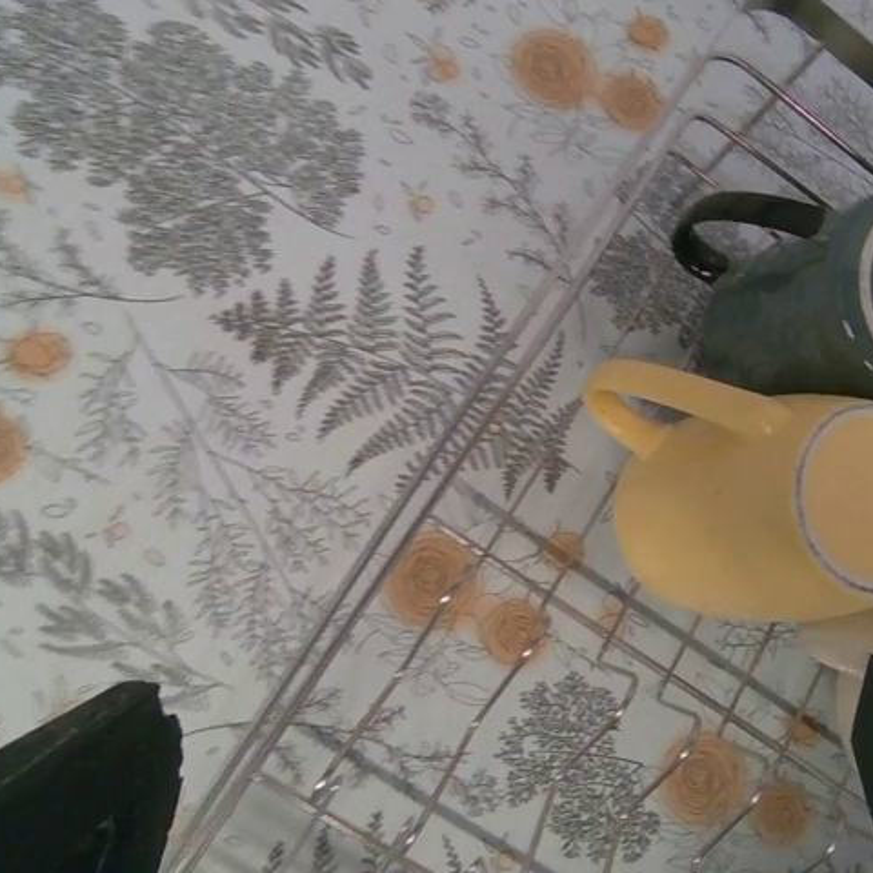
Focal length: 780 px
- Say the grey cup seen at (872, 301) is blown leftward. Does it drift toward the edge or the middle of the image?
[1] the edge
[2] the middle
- 2
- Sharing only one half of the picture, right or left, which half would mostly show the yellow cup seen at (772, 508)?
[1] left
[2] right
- 2
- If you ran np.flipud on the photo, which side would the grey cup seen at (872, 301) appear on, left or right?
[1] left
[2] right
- 2
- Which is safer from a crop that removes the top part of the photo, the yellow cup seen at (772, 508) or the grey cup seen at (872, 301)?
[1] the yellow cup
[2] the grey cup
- 1
